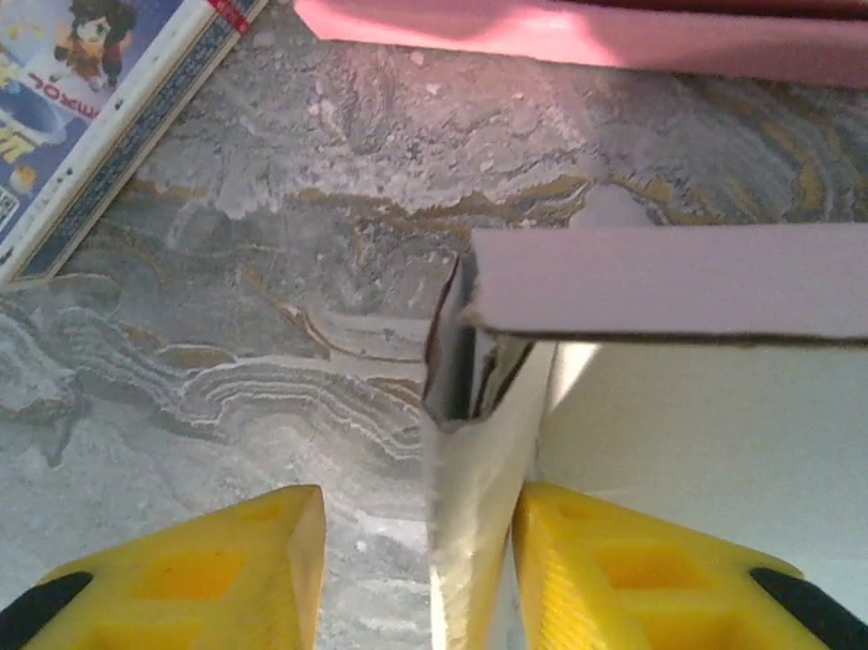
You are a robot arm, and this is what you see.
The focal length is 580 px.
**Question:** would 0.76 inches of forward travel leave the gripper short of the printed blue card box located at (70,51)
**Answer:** yep

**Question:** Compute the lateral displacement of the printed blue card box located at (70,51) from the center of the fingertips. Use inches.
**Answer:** left: 2.4 inches

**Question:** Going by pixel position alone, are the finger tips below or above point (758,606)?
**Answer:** above

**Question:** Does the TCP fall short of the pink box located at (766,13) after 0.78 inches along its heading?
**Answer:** yep

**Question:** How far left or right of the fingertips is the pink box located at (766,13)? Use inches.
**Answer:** right: 2.2 inches

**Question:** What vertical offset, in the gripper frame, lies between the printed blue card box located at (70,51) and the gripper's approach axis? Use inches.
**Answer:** up: 2.7 inches

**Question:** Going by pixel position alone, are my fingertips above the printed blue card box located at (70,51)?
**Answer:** nope

